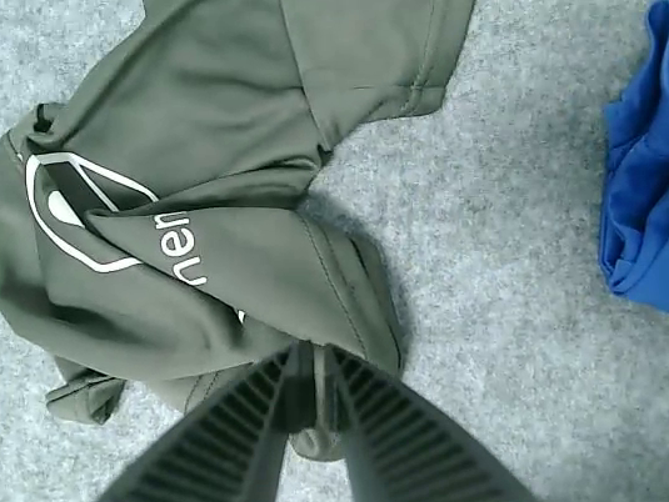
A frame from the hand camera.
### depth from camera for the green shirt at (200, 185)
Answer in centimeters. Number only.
21.6

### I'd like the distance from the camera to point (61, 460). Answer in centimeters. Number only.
24.3

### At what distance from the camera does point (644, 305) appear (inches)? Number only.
8.6

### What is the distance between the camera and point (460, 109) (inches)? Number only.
8.5

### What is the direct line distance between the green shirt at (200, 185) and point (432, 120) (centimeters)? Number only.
9.1

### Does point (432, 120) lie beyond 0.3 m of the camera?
no

